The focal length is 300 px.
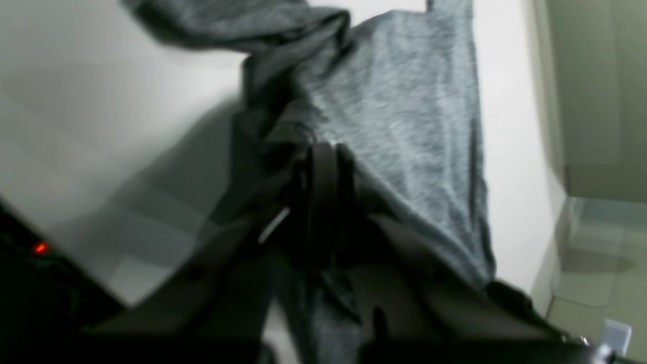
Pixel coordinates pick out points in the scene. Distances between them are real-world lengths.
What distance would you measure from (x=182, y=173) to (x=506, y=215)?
0.512 metres

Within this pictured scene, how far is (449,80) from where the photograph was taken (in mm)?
357

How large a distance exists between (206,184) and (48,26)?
10.6 centimetres

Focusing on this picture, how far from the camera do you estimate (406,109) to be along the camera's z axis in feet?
0.994

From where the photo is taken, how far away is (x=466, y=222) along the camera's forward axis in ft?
1.249

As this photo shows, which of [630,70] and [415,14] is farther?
[630,70]

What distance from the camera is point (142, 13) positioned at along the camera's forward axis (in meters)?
0.160

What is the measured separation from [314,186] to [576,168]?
2.821ft

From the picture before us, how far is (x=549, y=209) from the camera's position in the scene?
2.177ft

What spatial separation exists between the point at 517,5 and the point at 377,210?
0.586 metres

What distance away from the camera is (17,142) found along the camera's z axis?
131mm

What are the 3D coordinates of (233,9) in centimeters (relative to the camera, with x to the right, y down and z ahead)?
(-5.8, -11.1, 19.0)

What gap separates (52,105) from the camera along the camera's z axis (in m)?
0.138

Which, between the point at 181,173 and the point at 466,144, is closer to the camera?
the point at 181,173

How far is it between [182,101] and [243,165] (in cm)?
5.2

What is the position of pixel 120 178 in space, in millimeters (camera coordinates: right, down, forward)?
(-108, -2, 158)

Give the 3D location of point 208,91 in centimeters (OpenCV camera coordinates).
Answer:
(-7.1, -5.7, 18.6)

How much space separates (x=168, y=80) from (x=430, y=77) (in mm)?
270

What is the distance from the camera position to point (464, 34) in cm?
37.7

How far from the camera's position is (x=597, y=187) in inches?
28.09

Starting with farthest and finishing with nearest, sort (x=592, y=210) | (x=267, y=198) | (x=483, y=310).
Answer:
(x=592, y=210) → (x=267, y=198) → (x=483, y=310)

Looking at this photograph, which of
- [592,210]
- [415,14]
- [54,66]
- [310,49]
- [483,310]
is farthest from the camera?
[592,210]

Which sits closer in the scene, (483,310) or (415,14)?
(483,310)
